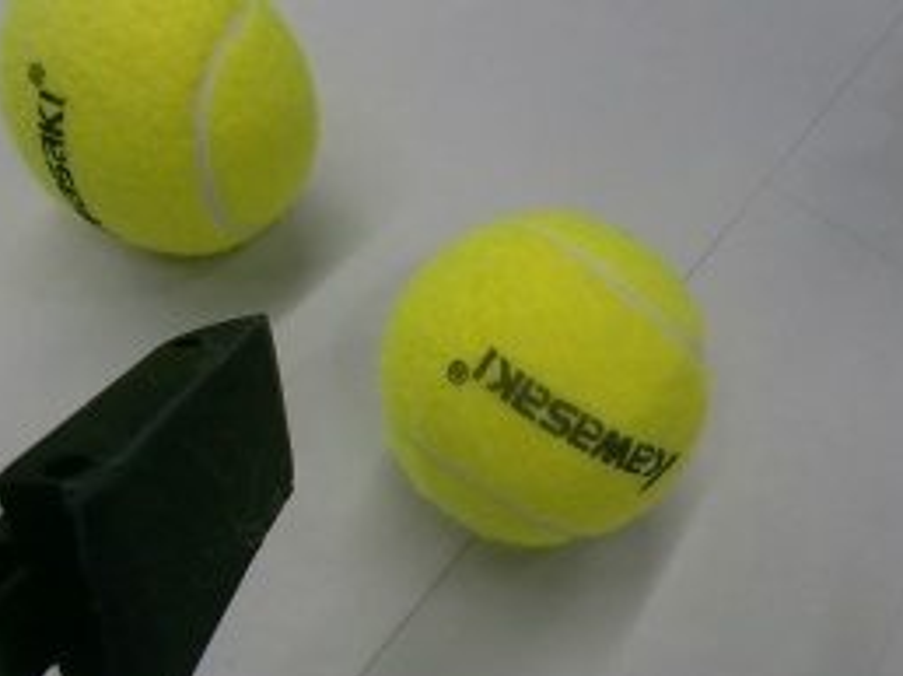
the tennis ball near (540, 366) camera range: 126 millimetres
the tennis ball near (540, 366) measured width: 59 millimetres
